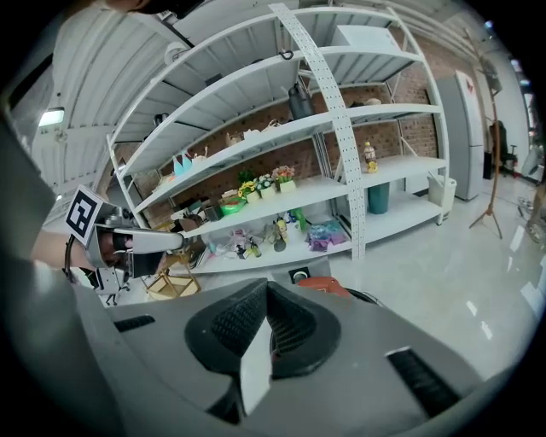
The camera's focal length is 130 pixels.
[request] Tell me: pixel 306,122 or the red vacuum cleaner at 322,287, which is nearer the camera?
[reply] The red vacuum cleaner at 322,287
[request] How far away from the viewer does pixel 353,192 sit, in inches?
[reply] Approx. 27.2 in
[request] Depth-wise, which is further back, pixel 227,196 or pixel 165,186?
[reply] Pixel 227,196
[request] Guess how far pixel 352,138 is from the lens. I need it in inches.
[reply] Approx. 22.5 in
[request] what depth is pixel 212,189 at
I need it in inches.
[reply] Approx. 59.2 in
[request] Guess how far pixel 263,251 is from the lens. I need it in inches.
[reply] Approx. 44.5 in
